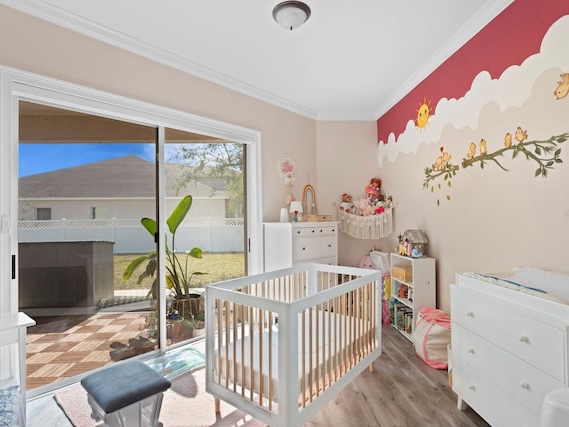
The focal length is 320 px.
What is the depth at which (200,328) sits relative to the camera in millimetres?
3122

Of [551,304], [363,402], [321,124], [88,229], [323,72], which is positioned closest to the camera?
[551,304]

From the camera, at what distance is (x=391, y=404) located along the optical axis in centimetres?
203

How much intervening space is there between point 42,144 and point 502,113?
3.06 meters

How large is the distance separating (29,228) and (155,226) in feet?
2.78

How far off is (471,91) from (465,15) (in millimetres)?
504

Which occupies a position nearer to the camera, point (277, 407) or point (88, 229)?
point (277, 407)

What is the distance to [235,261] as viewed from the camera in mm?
3410

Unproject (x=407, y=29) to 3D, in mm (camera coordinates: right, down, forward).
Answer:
(877, -1313, 2320)

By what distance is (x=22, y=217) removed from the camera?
212 centimetres

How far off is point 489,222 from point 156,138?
2.65 metres

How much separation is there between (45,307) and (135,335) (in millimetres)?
705

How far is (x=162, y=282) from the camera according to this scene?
276cm

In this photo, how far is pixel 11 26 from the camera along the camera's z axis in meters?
1.92

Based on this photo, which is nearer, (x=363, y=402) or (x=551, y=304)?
(x=551, y=304)

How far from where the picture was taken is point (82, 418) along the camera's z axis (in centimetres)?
190

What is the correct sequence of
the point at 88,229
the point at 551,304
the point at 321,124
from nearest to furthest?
the point at 551,304, the point at 88,229, the point at 321,124

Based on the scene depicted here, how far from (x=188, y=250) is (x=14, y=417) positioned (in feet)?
5.50

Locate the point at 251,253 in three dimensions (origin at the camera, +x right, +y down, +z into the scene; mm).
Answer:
(-358, 433, 3499)

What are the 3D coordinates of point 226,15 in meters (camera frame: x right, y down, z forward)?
(-0.38, -1.30, 2.13)

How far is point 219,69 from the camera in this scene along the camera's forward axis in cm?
292

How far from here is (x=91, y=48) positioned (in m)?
2.25

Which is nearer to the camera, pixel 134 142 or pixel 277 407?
pixel 277 407
